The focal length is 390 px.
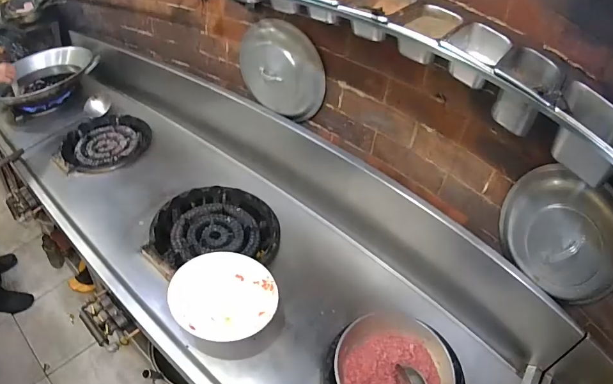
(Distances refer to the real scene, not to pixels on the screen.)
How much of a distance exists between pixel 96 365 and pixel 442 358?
1.335m

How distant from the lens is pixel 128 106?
147.7cm

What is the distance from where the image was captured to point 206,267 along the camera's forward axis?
0.836 metres

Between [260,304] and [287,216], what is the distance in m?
0.329

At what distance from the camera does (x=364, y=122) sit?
999 mm

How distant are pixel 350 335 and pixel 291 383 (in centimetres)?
16.0

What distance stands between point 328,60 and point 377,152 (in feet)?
0.863

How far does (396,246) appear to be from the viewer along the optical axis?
102.8cm

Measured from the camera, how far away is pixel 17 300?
4.709 ft

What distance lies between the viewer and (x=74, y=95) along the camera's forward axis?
1466 millimetres

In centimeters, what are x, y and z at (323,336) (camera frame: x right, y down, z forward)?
(4.3, 31.2, 82.6)

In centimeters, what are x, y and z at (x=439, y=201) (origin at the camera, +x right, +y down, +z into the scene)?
(33.7, 1.5, 95.5)

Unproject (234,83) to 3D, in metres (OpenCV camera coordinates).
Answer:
(-0.222, -0.360, 1.242)

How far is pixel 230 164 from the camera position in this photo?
1233mm

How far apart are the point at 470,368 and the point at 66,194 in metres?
1.213

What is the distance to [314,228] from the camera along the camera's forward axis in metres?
1.065

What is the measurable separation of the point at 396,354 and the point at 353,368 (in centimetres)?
10.3

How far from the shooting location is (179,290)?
767 mm
